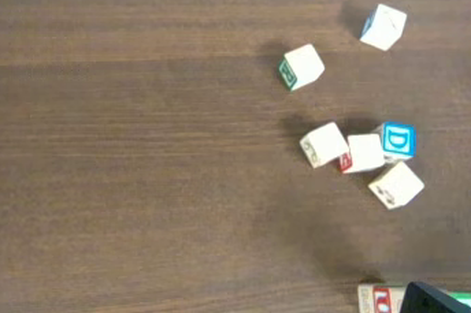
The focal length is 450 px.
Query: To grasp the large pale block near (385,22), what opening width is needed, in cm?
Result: 3.7 centimeters
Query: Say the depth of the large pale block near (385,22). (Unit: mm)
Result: 454 millimeters
